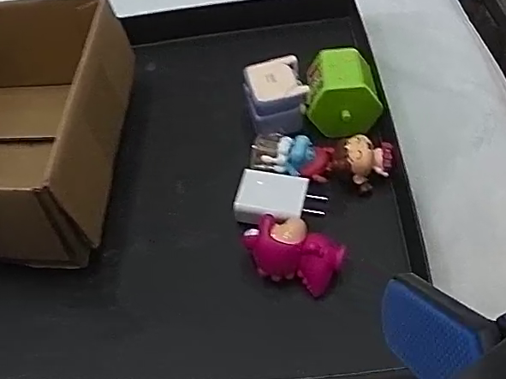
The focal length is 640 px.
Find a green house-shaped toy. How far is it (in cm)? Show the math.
Position in the image: (341, 91)
Edge pixels: (306, 101), (375, 84)
Size in the image = √((375 − 306)² + (101 − 84)²) = 71 px
Real size ≈ 5.2 cm
Depth = focal length × real size ÷ size in the image = 640 × 5.2 ÷ 71 = 46.9 cm
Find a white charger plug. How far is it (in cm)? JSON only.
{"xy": [270, 197], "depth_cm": 42.5}
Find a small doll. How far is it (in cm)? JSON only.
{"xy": [363, 160], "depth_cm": 42.2}
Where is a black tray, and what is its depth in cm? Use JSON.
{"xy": [157, 328], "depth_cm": 39.6}
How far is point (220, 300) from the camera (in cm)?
40.2
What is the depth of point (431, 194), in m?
0.414
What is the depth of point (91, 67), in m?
0.444
